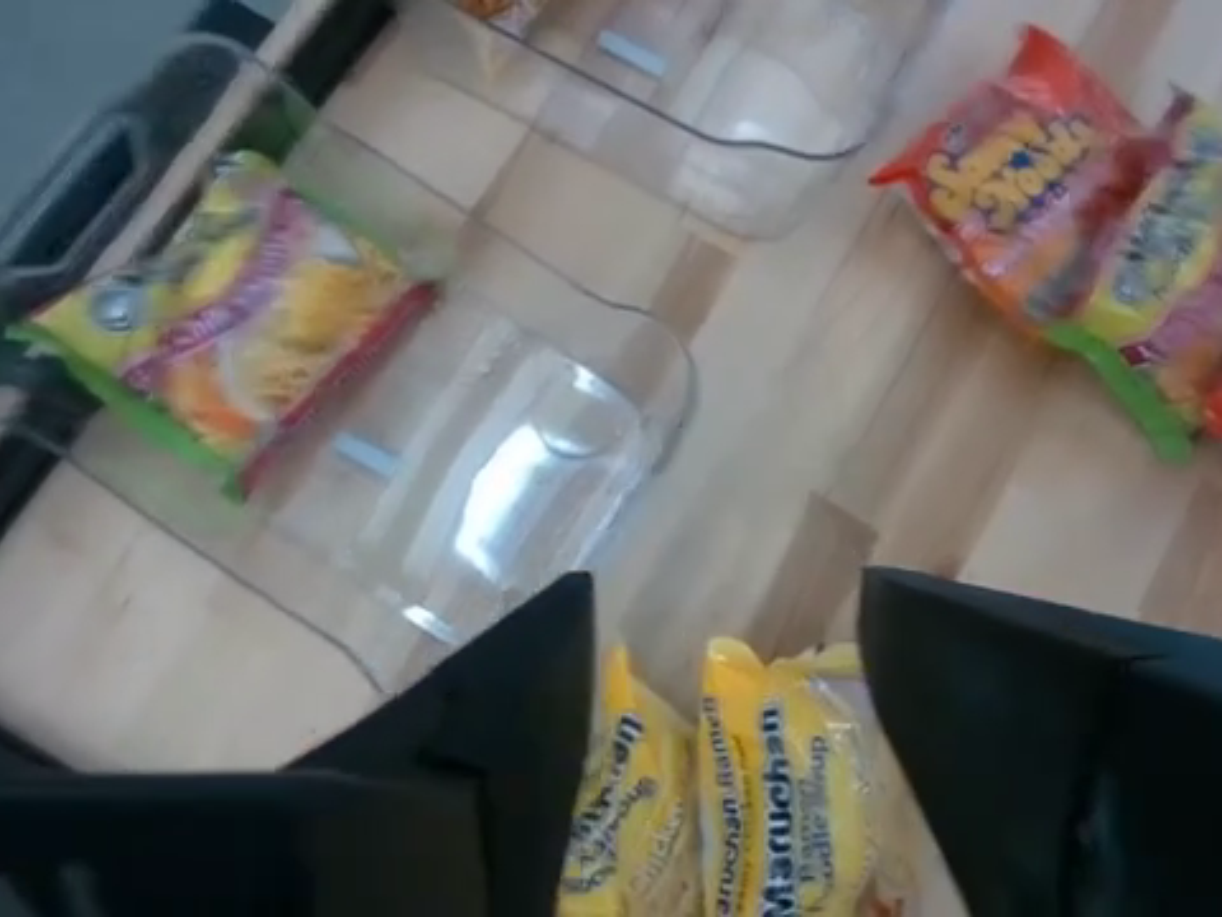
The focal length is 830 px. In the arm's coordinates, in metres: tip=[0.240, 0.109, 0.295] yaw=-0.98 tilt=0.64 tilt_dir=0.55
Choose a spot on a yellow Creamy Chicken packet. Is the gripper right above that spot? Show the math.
Yellow Creamy Chicken packet: at (790, 778)
Spot straight below the gripper: (653, 686)
Offset right in the picture ≈ 0.052 m
Offset up in the picture ≈ -0.037 m
Picture right, in the arm's axes = (cos(yaw), sin(yaw)) = (cos(-0.98), sin(-0.98)) = (0.557, -0.830)
Picture up, in the arm's axes = (-sin(yaw), cos(yaw)) = (0.830, 0.557)
Move = offset right · picture right + offset up · picture up = 0.052 · (0.557, -0.830) + (-0.037) · (0.830, 0.557) = (-0.002, -0.064) m
Target = tip + move = (0.240, 0.109) + (-0.002, -0.064) = (0.238, 0.045) m
Distance to move = √((-0.002)² + (-0.064)²) = 0.064 m
Lined up (within 0.02 m)? 0.064 ≥ 0.02, so no
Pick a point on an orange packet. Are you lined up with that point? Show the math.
Orange packet: at (1017, 177)
Spot straight below the gripper: (653, 686)
Offset right in the picture ≈ 0.178 m
Offset up in the picture ≈ 0.240 m
Picture right, in the arm's axes = (cos(yaw), sin(yaw)) = (cos(-0.98), sin(-0.98)) = (0.557, -0.830)
Picture up, in the arm's axes = (-sin(yaw), cos(yaw)) = (0.830, 0.557)
Move = offset right · picture right + offset up · picture up = 0.178 · (0.557, -0.830) + 0.240 · (0.830, 0.557) = (0.298, -0.014) m
Target = tip + move = (0.240, 0.109) + (0.298, -0.014) = (0.538, 0.095) m
Distance to move = √(0.298² + (-0.014)²) = 0.298 m
Lined up (within 0.02 m)? 0.298 ≥ 0.02, so no
